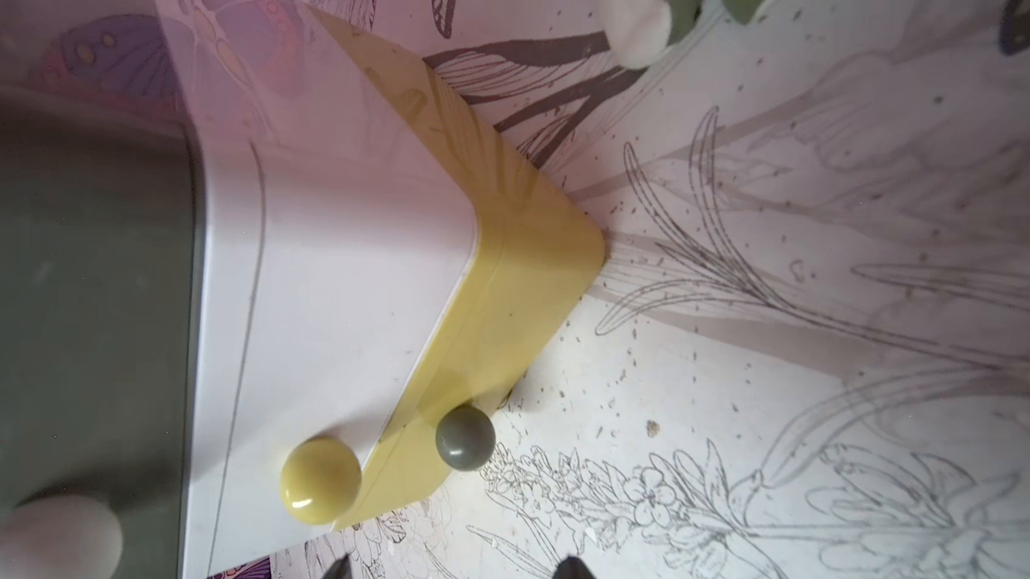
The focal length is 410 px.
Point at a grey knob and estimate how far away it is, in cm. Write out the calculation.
Position in the image: (465, 443)
Edges: (448, 413), (484, 465)
Apparent size = sqrt((484 - 448)^2 + (465 - 413)^2) = 63 px
Physical size ≈ 2.7 cm
Depth = focal length * physical size / apparent size = 410 * 2.7 / 63 = 17.6 cm
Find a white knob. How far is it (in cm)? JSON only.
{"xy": [45, 564], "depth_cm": 9.7}
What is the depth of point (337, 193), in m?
0.10
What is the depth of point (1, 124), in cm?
6.2
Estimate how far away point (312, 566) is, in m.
0.49
